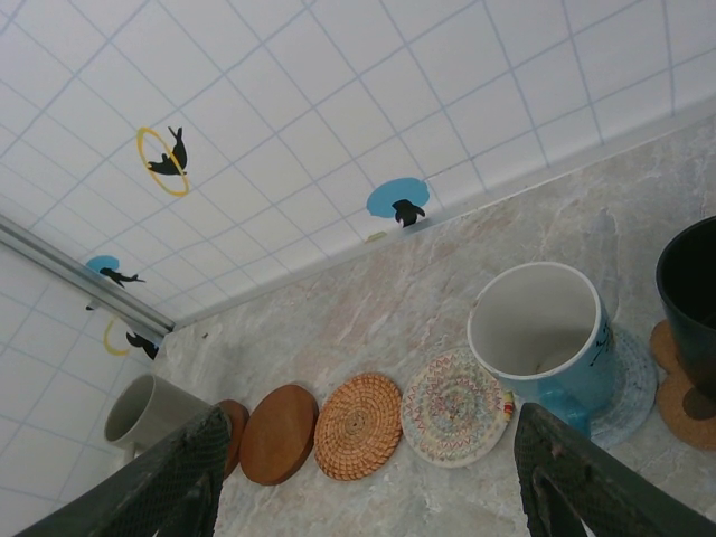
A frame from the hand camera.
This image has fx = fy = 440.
<question>Between the black cup at pixel (691, 293) and the blue cup at pixel (543, 336), which is at greater depth?</question>
<answer>the blue cup</answer>
<question>Need the closer of the spot at pixel (523, 66) and the spot at pixel (384, 299) to the camera.</question>
<answer>the spot at pixel (523, 66)</answer>
<question>From where this photo was taken, how far away is the spot at pixel (523, 35)? Answer in cm.</question>
<answer>approximately 42 cm</answer>
<question>Tell me how far into the scene the spot at pixel (180, 123) sits, measured from the camera. Answer in cm.</question>
<answer>approximately 53 cm</answer>
<question>please estimate depth for the spot at pixel (530, 220)
Answer in cm.</question>
<answer>approximately 46 cm</answer>
<question>Give me the range from the camera to the spot at pixel (561, 243). Answer in cm.</question>
<answer>approximately 42 cm</answer>
